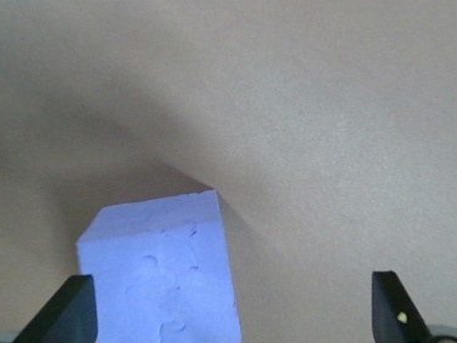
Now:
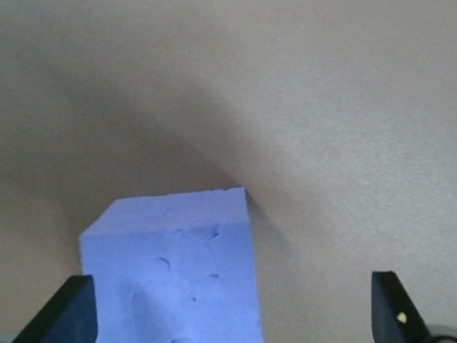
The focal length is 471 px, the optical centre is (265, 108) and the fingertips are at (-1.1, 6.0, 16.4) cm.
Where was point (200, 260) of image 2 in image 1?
[182, 255]
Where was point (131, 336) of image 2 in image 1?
[126, 323]
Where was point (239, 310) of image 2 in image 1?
[217, 295]
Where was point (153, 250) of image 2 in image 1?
[141, 249]
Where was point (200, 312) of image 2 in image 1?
[184, 298]
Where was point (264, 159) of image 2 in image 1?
[238, 160]
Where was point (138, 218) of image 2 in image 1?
[126, 223]
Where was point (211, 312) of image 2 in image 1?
[193, 298]
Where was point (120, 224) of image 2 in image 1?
[111, 229]
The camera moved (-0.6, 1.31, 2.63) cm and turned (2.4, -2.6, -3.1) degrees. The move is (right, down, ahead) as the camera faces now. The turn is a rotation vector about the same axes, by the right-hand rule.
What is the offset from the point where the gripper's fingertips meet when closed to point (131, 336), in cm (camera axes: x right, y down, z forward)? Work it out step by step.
Match in image 1: (126, 323)
Lens distortion: small
With the camera's turn undone = (126, 323) rotated by (-2.4, 2.6, 3.1) degrees = (134, 337)
Shift in x = 134 − 131 = 3 px, too small to triangulate
Estimated depth ≈ 17.5 cm
Right of the camera = (x − centre x) × depth / focal length = (131 − 265) × 17.5 / 471 = -5.0 cm
Down from the camera = (y − centre y) × depth / focal length = (336 − 108) × 17.5 / 471 = 8.5 cm
Offset = (right, down, depth) − fingertips = (-5.0, 8.5, 17.5) − (-1.1, 6.0, 16.4) = (-3.9, 2.5, 1.1) cm
Between the fingers? no
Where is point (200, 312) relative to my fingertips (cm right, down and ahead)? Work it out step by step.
Match in image 1: (184, 298)
Lens distortion: small
With the camera's turn undone = (184, 298) rotated by (-2.4, 2.6, 3.1) degrees = (194, 316)
Shift in x = 194 − 200 = -6 px, too small to triangulate
Estimated depth ≈ 17.6 cm
Right of the camera = (x − centre x) × depth / focal length = (200 − 265) × 17.6 / 471 = -2.4 cm
Down from the camera = (y − centre y) × depth / focal length = (312 − 108) × 17.6 / 471 = 7.6 cm
Offset = (right, down, depth) − fingertips = (-2.4, 7.6, 17.6) − (-1.1, 6.0, 16.4) = (-1.3, 1.6, 1.2) cm
Between the fingers? no
